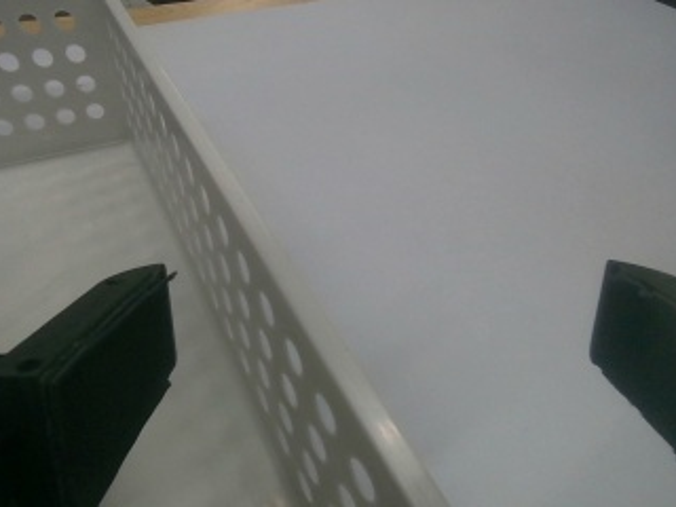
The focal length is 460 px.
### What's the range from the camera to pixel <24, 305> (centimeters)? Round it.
19

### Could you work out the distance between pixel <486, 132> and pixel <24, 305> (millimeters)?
278

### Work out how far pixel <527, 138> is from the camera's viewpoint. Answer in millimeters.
307

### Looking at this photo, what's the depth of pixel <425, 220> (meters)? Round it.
0.24

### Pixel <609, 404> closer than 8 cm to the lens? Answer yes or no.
No

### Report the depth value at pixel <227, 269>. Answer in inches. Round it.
6

